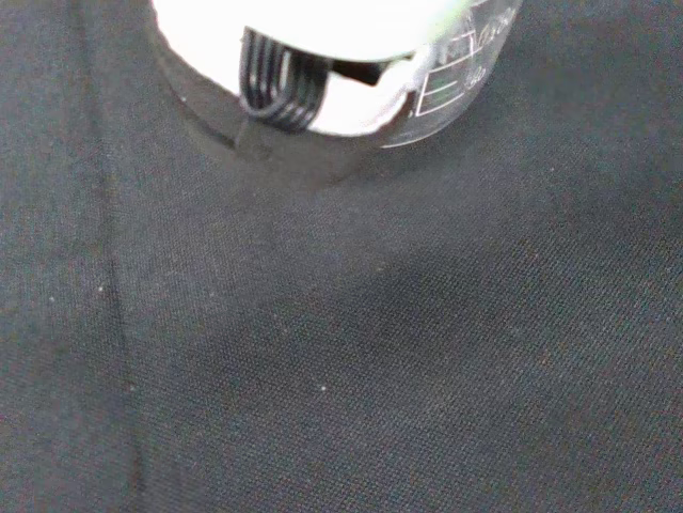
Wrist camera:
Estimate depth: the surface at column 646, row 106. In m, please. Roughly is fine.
0.17m
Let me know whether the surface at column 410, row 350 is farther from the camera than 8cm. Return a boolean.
True
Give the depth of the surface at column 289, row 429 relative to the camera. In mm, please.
131mm
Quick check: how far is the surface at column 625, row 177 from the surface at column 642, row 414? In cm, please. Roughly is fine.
6cm
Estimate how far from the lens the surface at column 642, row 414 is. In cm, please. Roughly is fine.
13cm
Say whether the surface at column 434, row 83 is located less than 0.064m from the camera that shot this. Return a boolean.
False
